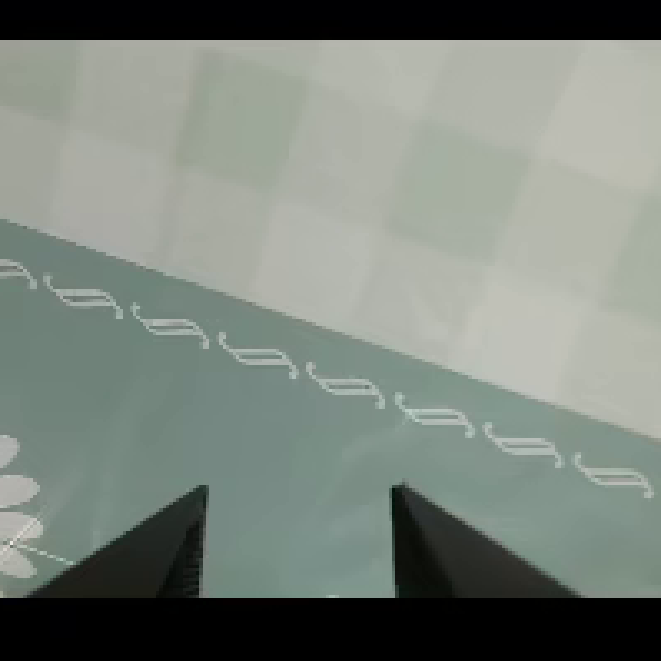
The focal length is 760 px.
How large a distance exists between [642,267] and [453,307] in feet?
0.21

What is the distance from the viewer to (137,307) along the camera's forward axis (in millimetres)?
289

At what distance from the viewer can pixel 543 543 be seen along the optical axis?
0.30m

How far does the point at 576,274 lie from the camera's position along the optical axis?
27.3cm

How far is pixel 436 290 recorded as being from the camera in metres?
0.28

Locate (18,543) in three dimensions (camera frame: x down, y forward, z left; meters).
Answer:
(0.091, 0.317, 0.133)

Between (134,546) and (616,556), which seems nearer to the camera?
(134,546)

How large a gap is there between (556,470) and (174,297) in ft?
0.52

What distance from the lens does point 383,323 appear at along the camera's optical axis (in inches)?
11.15

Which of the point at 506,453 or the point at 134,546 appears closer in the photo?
the point at 134,546

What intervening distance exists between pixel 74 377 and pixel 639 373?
21.4 cm

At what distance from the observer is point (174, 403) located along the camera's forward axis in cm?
29.7

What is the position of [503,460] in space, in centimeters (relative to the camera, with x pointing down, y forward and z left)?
(5.0, 29.3, -6.6)

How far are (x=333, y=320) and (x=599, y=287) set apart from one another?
0.09 meters

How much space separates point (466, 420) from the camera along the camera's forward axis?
0.29 metres

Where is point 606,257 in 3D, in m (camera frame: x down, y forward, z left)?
(-0.025, 0.271, -0.096)

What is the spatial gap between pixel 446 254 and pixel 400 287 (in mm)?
20

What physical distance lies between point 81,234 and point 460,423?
0.16 metres

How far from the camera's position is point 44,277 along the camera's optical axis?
0.946 ft

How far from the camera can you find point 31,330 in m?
0.29

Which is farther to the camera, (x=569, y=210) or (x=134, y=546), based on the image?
(x=569, y=210)
